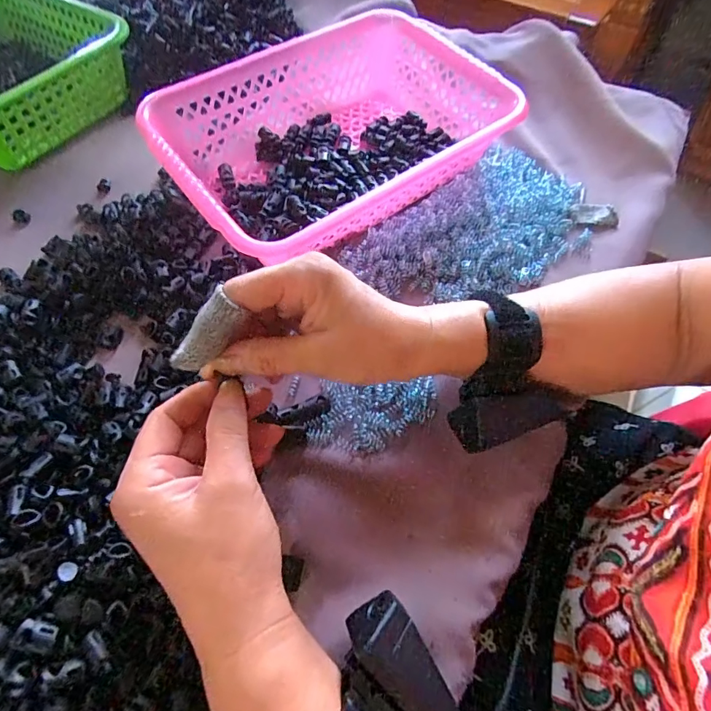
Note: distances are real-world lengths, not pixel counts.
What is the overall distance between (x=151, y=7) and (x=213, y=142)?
25.9 cm

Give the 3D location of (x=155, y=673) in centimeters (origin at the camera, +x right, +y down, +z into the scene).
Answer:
(-10.5, 16.6, 23.7)

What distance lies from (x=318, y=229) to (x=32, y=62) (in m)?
0.568

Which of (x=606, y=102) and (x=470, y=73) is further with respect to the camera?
(x=606, y=102)

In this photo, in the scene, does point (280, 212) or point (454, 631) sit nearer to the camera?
point (454, 631)

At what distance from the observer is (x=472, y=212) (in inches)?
15.39

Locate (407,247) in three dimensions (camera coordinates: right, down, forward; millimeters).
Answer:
(46, -96, 381)

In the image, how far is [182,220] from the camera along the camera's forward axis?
40.6 cm

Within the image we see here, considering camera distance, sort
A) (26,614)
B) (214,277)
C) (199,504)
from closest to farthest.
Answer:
(199,504), (26,614), (214,277)

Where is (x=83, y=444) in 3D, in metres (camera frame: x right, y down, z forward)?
(-0.175, 0.057, 0.283)

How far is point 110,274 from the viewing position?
358 millimetres

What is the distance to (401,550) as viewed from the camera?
282 mm

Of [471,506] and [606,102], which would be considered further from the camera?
[606,102]

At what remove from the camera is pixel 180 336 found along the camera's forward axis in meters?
0.334

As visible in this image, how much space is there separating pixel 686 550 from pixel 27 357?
42.3 cm

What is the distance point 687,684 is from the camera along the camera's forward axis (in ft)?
0.605

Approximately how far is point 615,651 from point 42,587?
317 mm

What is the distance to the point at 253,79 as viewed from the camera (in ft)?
1.358

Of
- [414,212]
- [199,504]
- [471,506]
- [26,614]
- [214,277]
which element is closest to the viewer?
[199,504]

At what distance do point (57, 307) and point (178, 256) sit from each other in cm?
10.2

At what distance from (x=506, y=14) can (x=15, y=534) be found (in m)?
1.493

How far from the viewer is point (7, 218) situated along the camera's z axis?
0.413m

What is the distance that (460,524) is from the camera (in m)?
0.288
